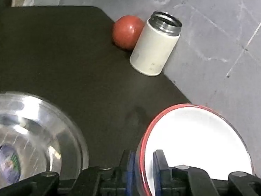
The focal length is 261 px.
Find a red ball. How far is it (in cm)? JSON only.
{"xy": [128, 30], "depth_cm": 48.9}
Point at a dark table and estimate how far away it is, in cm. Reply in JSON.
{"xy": [1, 55], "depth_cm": 37.6}
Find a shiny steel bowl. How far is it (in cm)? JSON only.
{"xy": [12, 146], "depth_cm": 26.3}
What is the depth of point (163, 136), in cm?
16.3
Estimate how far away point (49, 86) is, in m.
0.370
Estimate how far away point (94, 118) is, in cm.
36.2
